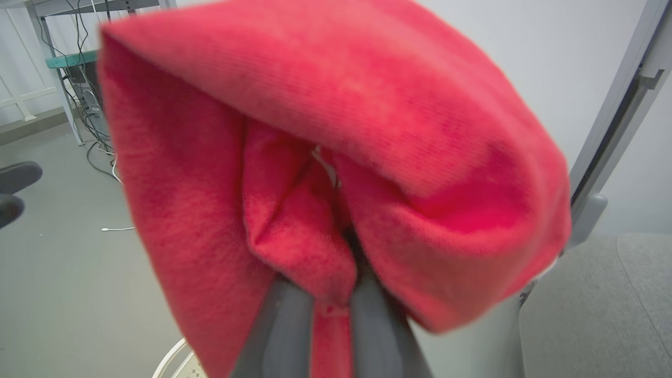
Query: Give me the range from the camera to point 563,339. [mm] A rough figure will do.
Result: 303mm
Query: Give me the range from the camera to point 156,355. [mm] A rough figure will do.
Result: 538mm
Query: Give me the range from the camera to point 538,317. [mm] A rough figure will do.
Result: 375mm
Query: Give me the range from the camera to point 70,258. [mm] A rough figure will do.
Result: 788mm
Query: Give me the range from the camera to point 88,282. [mm] A rough figure will do.
Result: 706mm
Query: Give me the range from the camera to point 606,19. [mm] A rough figure will do.
Result: 377mm
Query: From the camera, how far is point 50,178, in mm? A rough figure will do.
Result: 1240mm
Query: What's the as-the-crow-flies distance from point 156,355 to point 88,282, in mm? A rough figure will do.
Result: 371mm
